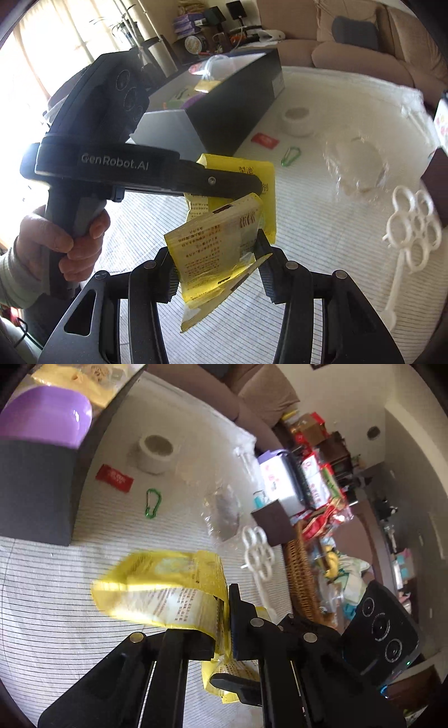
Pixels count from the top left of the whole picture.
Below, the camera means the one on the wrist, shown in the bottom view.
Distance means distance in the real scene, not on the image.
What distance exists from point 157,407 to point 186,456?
0.151 m

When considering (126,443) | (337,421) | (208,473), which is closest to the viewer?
(126,443)

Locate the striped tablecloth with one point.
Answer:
[51,611]

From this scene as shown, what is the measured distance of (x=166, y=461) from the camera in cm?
19.8

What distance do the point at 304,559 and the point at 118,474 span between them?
1.248 ft

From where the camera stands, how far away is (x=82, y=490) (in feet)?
0.435

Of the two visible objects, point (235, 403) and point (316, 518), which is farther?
point (235, 403)

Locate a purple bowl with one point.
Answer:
(44, 417)

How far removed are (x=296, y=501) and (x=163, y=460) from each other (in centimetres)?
36.3

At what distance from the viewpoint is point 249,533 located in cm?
34.1

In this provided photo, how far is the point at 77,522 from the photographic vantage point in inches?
4.87

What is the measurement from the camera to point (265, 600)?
0.304 m

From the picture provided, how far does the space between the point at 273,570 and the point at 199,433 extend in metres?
0.367

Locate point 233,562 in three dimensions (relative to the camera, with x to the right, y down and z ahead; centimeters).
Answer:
(1.9, 3.0, 28.5)

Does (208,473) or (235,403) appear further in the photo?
(235,403)

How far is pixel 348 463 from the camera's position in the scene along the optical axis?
1.854 metres

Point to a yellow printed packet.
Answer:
[162, 588]

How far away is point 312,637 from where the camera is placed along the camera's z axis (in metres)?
0.065

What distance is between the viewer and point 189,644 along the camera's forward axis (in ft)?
0.231

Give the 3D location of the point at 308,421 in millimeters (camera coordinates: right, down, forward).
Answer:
(1045, -1498, 1522)
